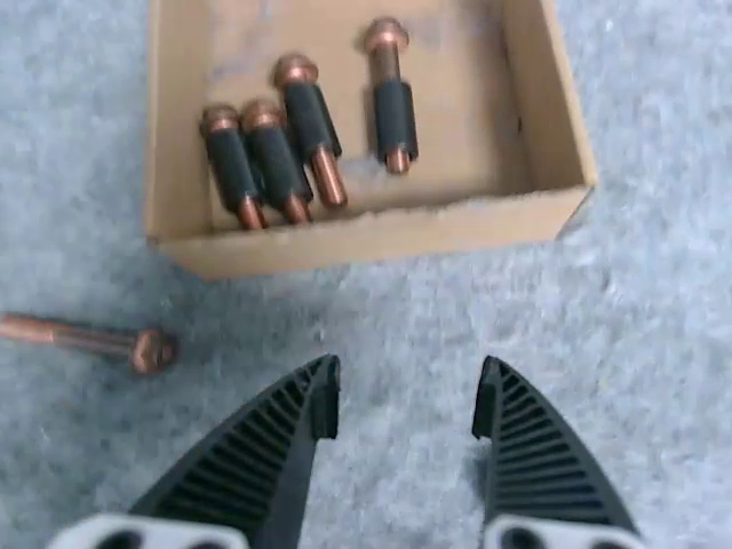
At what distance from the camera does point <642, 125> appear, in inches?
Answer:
Close to 9.4 in.
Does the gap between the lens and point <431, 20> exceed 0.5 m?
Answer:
No.
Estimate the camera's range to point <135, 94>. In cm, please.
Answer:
The depth is 25.8 cm.
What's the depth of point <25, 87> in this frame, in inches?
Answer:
I'd estimate 10.4 in.
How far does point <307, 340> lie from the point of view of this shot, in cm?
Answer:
The camera is 21.4 cm from point <307, 340>.
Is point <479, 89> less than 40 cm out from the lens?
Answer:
Yes.
